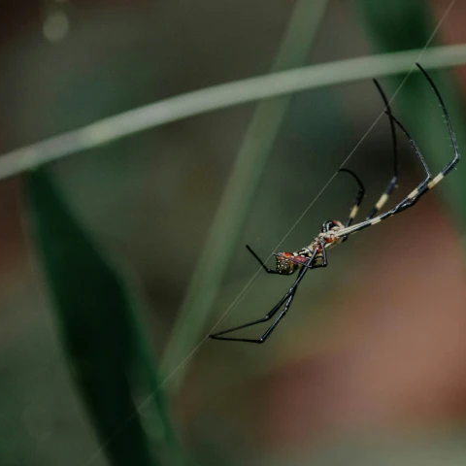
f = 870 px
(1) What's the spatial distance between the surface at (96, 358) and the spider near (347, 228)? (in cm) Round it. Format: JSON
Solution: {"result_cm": 7}
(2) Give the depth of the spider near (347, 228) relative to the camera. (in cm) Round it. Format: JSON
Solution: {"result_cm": 20}
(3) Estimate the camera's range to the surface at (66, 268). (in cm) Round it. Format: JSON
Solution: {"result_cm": 16}
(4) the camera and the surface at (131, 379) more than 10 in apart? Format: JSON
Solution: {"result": false}
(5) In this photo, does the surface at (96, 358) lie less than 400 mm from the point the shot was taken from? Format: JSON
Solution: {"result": true}
